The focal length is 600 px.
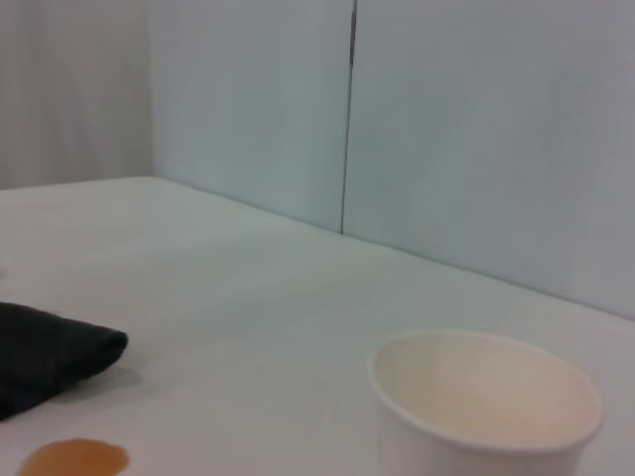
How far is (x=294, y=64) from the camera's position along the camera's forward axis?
650mm

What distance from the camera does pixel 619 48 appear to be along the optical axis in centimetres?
43.5

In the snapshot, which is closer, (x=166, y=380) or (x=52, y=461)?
(x=52, y=461)

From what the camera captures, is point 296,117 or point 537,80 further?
point 296,117

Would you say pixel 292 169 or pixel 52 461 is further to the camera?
pixel 292 169

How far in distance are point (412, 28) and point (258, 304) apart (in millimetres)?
287

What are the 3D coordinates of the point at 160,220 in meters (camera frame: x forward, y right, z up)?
(0.673, -0.183, 0.022)

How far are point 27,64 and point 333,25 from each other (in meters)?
1.097

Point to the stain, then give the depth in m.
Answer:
[74, 459], 0.270 m

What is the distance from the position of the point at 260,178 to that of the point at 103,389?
0.423 meters

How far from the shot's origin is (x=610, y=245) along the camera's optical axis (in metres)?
0.466

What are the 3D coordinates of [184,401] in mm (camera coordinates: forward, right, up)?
(319, -74, -85)

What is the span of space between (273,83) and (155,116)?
0.264 meters

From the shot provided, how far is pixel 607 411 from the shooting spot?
33.6 cm

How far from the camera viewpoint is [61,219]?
65.5 cm

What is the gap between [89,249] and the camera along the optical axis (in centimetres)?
56.3

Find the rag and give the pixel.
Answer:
(50,358)

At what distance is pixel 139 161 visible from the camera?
3.780ft

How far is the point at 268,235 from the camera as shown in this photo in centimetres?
63.5
